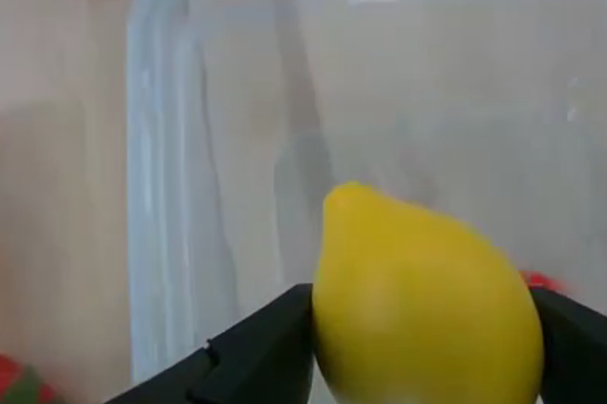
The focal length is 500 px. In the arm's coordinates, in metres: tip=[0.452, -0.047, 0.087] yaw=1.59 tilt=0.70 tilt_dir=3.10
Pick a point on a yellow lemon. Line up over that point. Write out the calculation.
Yellow lemon: pixel (430, 351)
Spot straight below the gripper: (421, 307)
Offset right in the picture: about -0.001 m
Offset up in the picture: about -0.012 m
Picture right, in the arm's axes = (cos(yaw), sin(yaw)) = (cos(1.59), sin(1.59)) = (-0.019, 1.000)
Picture up, in the arm's axes = (-sin(yaw), cos(yaw)) = (-1.000, -0.019)
Move = offset right * picture right + offset up * picture up = -0.001 * (-0.019, 1.000) + (-0.012) * (-1.000, -0.019) = (0.012, -0.001) m
New position = tip + move = (0.452, -0.047) + (0.012, -0.001) = (0.464, -0.048) m
Length of the move = sqrt(0.012^2 + (-0.001)^2) = 0.012 m
Lined up already (within 0.02 m)? 0.012 < 0.02, so yes
